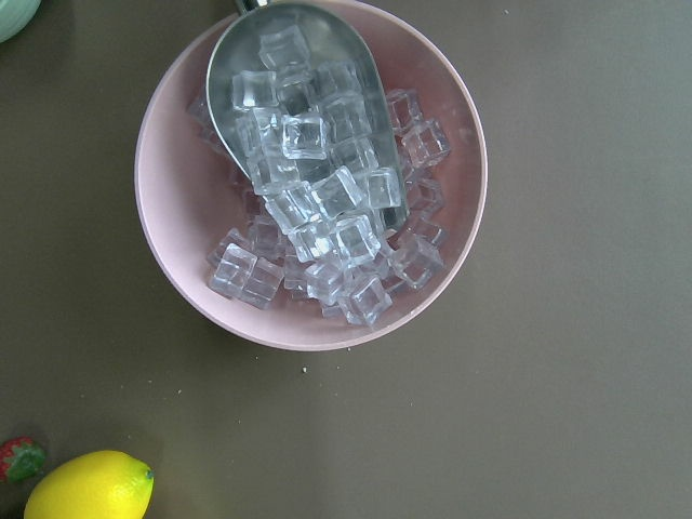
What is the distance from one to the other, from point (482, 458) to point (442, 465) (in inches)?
1.19

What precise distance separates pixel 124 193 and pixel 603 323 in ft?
1.229

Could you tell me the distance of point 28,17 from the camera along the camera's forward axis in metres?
0.362

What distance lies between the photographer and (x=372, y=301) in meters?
0.298

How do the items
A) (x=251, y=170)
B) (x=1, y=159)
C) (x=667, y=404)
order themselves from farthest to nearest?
(x=1, y=159), (x=667, y=404), (x=251, y=170)

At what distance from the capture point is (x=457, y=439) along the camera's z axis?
0.375 m

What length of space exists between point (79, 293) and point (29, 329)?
0.162 ft

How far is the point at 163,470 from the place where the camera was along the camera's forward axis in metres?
0.387

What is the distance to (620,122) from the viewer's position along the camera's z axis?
36.6 cm

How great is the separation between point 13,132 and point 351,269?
300mm

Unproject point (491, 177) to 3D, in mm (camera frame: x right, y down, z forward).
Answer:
(107, -59, 371)

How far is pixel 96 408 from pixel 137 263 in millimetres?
118

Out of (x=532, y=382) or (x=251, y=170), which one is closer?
(x=251, y=170)

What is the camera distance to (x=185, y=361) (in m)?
0.385

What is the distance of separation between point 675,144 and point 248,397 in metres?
0.368

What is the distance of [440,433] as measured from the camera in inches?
14.78

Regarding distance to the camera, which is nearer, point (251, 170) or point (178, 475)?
point (251, 170)

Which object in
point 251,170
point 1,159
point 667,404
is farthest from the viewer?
point 1,159

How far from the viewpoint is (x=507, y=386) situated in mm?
373

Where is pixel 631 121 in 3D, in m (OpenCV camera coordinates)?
(0.208, -0.100, 0.365)

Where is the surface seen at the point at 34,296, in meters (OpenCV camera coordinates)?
(-0.245, 0.030, 0.391)

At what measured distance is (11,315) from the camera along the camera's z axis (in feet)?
1.285
